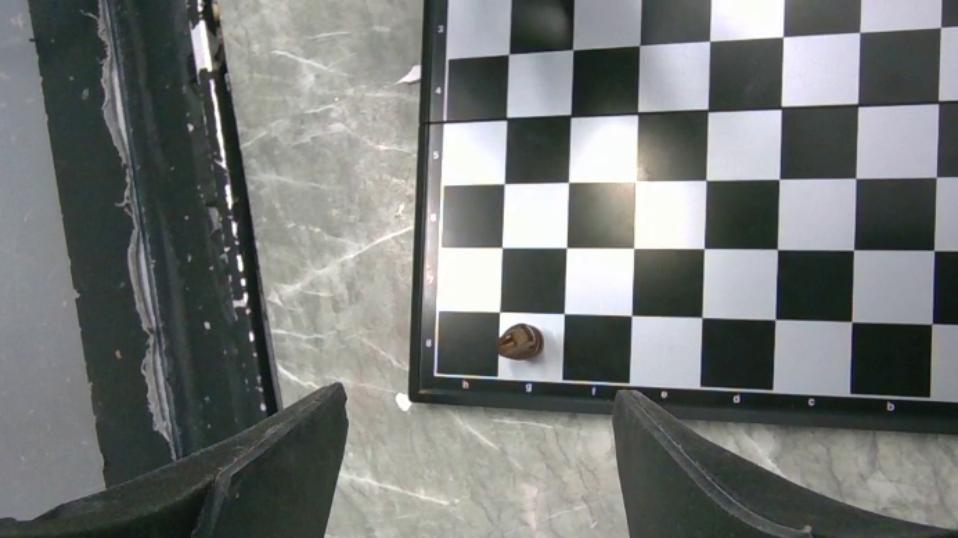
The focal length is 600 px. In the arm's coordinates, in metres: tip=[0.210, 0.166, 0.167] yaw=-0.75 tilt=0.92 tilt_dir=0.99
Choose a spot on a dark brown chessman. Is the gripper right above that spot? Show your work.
Dark brown chessman: at (519, 345)
Where the gripper would land: (553, 377)
Offset right in the image ~ -0.009 m
Offset up in the image ~ 0.016 m
Image right, in the arm's axes = (cos(yaw), sin(yaw)) = (cos(-0.75), sin(-0.75)) = (0.732, -0.682)
Image up, in the arm's axes = (-sin(yaw), cos(yaw)) = (0.682, 0.732)
Move = offset right * image right + offset up * image up = -0.009 * (0.732, -0.682) + 0.016 * (0.682, 0.732) = (0.004, 0.018) m
Target = tip + move = (0.210, 0.166) + (0.004, 0.018) = (0.214, 0.184) m
Distance to move = sqrt(0.004**2 + 0.018**2) = 0.018 m
Lined up (within 0.02 m)? 0.018 < 0.02, so yes
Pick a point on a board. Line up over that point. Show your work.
Board: at (739, 180)
Where the gripper would land: (553, 377)
Offset right in the image ~ 0.085 m
Offset up in the image ~ 0.090 m
Image right, in the arm's axes = (cos(yaw), sin(yaw)) = (cos(-0.75), sin(-0.75)) = (0.732, -0.682)
Image up, in the arm's axes = (-sin(yaw), cos(yaw)) = (0.682, 0.732)
Move = offset right * image right + offset up * image up = 0.085 * (0.732, -0.682) + 0.090 * (0.682, 0.732) = (0.124, 0.008) m
Target = tip + move = (0.210, 0.166) + (0.124, 0.008) = (0.334, 0.174) m
Distance to move = sqrt(0.124**2 + 0.008**2) = 0.124 m
Lined up to begin with (within 0.02 m)? 0.124 >= 0.02, so no
